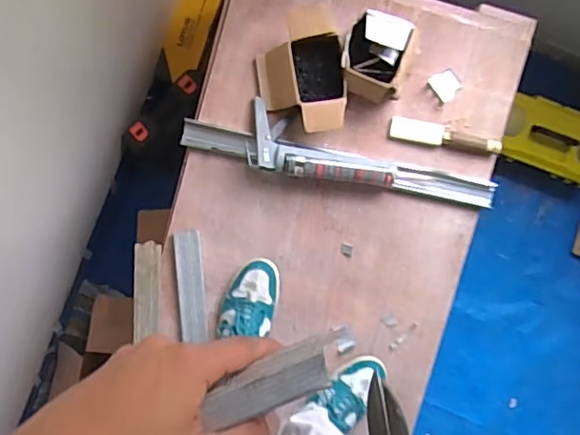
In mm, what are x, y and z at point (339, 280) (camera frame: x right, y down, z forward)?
(103, 134, 1231)

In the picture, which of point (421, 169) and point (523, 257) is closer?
point (421, 169)

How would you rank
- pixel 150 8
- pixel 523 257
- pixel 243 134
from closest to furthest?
pixel 243 134 → pixel 150 8 → pixel 523 257

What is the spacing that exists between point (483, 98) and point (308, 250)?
1.580 ft

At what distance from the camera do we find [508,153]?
186.3cm

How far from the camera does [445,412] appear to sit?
2.082 metres

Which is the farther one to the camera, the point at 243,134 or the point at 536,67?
the point at 536,67

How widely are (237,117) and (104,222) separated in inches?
34.52

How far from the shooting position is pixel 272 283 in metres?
1.198

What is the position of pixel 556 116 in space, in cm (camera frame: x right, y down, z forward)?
(80.6, -30.4, 175.7)

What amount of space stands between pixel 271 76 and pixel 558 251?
131.5cm

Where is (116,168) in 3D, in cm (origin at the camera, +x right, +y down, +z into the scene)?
(-52.2, -14.8, 176.9)

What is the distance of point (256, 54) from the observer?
1175 mm

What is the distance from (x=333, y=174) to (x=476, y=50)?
403 mm

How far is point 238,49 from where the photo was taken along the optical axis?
118.0 cm

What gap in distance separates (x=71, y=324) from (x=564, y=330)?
65.63 inches

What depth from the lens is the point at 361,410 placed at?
1202 mm

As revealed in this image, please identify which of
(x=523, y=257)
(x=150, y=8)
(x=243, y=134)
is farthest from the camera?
(x=523, y=257)

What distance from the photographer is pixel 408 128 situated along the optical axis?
119.3 centimetres

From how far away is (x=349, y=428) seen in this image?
1.189 m

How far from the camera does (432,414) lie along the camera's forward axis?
2085 mm

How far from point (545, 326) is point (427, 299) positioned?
1.007m

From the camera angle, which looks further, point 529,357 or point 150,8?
point 529,357
